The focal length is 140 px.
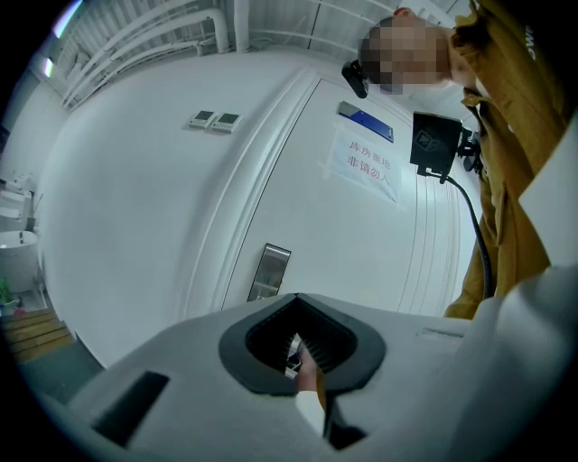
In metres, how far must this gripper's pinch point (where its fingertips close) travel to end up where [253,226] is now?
0.28

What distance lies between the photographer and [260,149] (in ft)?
1.20

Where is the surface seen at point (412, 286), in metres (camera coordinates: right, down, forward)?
(0.474, 0.219, 0.404)

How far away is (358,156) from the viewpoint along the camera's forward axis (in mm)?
427

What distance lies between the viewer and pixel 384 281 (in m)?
0.39

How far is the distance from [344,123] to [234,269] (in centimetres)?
65.6

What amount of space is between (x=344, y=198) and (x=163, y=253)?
1.865 ft

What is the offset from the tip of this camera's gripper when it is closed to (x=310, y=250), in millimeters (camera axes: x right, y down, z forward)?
(46, 1, 259)

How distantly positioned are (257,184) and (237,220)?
0.383 feet

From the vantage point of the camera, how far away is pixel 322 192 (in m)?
0.39

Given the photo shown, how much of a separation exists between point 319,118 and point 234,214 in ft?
1.55

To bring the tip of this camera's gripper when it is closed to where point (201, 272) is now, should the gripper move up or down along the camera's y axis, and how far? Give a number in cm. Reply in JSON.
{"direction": "down", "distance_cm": 5.6}

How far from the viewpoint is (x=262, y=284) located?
1.101 ft

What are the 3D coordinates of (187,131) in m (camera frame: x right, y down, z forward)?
(-0.373, -0.360, 0.357)

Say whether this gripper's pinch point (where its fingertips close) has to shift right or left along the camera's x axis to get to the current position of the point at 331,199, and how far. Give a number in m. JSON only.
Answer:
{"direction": "right", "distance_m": 0.116}

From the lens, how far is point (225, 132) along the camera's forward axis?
14.66 inches

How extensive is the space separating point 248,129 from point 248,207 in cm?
26.8

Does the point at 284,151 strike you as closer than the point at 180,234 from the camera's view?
No

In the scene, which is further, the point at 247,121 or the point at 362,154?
the point at 362,154

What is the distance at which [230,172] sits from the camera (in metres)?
0.34

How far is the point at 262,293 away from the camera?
33.2 cm

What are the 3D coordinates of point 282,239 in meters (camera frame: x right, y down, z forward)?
(-0.022, 0.024, 0.364)

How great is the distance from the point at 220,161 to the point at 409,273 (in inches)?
29.95

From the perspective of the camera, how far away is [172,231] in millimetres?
321
